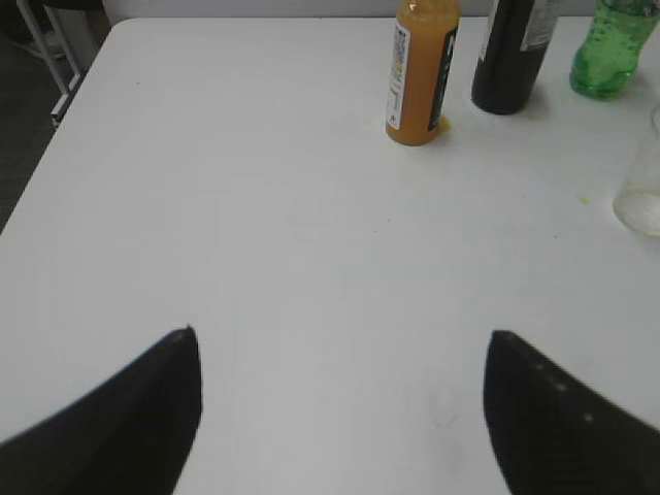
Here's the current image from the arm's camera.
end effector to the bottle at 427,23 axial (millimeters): 307
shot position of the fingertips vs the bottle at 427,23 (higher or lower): lower
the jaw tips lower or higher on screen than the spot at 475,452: higher
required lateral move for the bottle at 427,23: right
